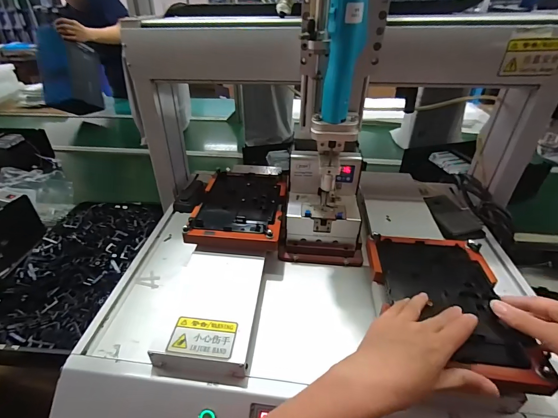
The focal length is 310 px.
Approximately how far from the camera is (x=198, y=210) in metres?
0.56

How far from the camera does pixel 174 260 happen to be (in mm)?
545

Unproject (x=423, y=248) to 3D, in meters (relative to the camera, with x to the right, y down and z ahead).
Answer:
(0.216, 0.060, 0.485)

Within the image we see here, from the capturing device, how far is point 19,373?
2.043 feet

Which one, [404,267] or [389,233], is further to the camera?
[389,233]

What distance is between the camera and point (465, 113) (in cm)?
126.5

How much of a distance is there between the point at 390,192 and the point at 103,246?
0.65 m

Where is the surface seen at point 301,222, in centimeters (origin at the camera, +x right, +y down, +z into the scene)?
(3.7, 2.3, 52.8)

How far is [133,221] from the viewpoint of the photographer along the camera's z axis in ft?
2.53

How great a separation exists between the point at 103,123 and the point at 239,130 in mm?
806

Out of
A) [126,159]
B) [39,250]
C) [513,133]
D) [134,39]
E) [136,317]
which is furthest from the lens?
[126,159]

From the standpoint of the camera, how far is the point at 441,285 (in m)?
0.43

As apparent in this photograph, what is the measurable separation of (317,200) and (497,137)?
370mm

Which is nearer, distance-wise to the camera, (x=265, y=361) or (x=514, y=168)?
(x=265, y=361)

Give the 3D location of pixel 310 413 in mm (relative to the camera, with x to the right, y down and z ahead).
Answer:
(26, 176, 271)

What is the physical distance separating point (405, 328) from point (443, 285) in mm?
150

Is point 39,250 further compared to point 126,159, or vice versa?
point 126,159

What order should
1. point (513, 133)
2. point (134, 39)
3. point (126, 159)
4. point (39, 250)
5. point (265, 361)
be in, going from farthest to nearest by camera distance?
point (126, 159) → point (39, 250) → point (513, 133) → point (134, 39) → point (265, 361)

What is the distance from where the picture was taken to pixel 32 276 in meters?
0.64

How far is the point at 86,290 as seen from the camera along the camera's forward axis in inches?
24.42

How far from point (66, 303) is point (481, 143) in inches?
35.10

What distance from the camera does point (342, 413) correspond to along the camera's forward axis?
0.879ft

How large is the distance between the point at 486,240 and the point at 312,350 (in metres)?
0.40
